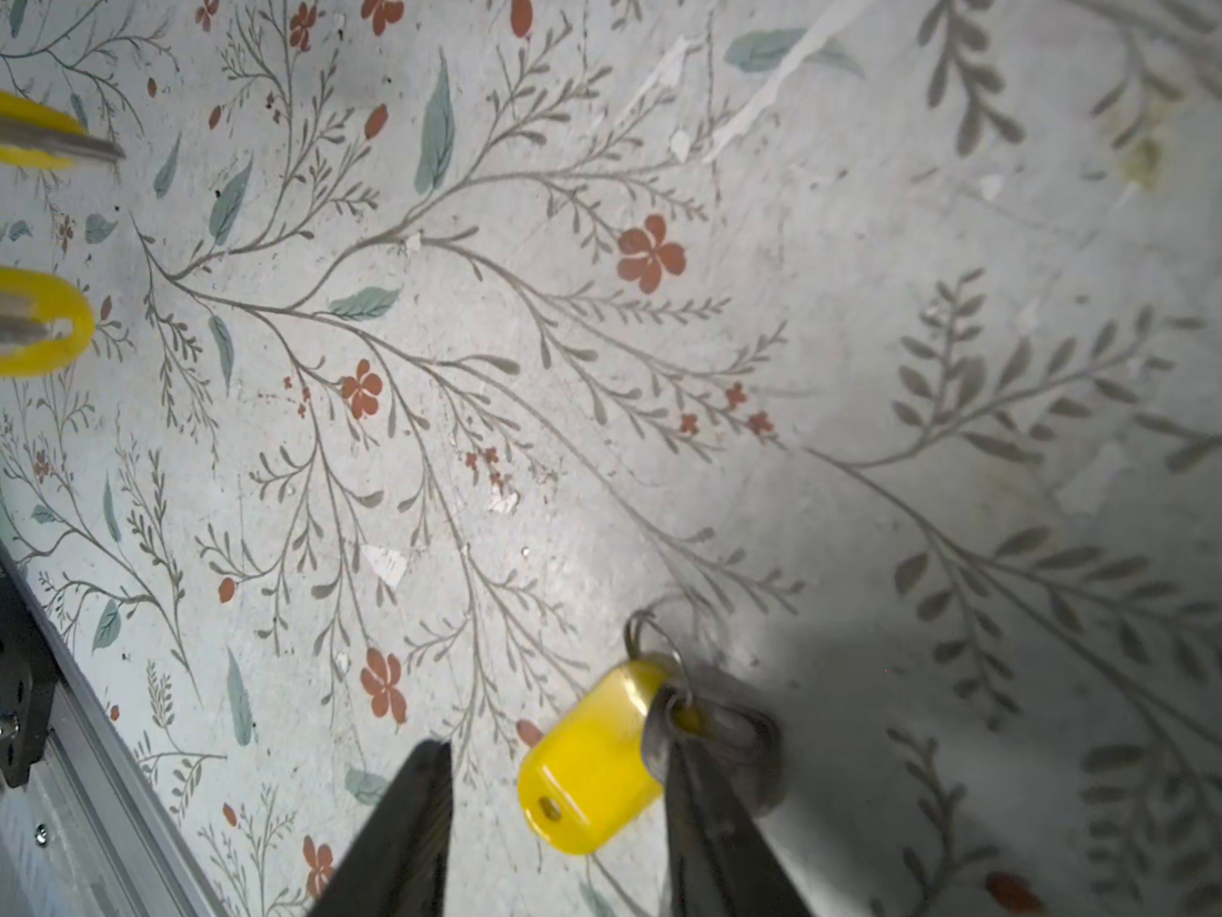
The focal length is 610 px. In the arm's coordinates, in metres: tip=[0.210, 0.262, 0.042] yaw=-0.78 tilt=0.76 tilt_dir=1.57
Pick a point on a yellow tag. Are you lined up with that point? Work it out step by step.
Yellow tag: pixel (587, 786)
Where the gripper would land if lowered vertically: (632, 711)
Offset right in the picture ≈ -0.009 m
Offset up in the picture ≈ -0.016 m
Picture right, in the arm's axes = (cos(yaw), sin(yaw)) = (cos(-0.78), sin(-0.78)) = (0.711, -0.703)
Picture up, in the arm's axes = (-sin(yaw), cos(yaw)) = (0.703, 0.711)
Move = offset right × picture right + offset up × picture up = -0.009 × (0.711, -0.703) + (-0.016) × (0.703, 0.711) = (-0.018, -0.005) m
Goal = tip + move = (0.210, 0.262) + (-0.018, -0.005) = (0.192, 0.257) m
Distance to move = √((-0.018)² + (-0.005)²) = 0.019 m
Lined up (within 0.02 m)? 0.019 < 0.02, so yes
